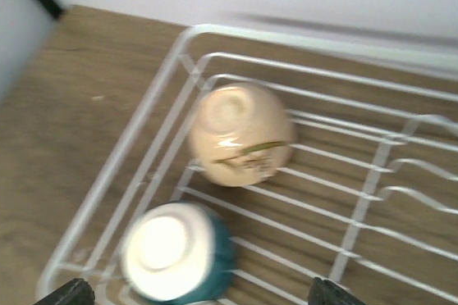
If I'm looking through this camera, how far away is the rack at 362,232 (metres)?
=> 0.314 m
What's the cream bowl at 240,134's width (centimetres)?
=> 10.8 cm
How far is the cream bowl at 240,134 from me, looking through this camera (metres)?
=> 0.311 m
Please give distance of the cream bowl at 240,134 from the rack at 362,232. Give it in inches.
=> 6.1 in
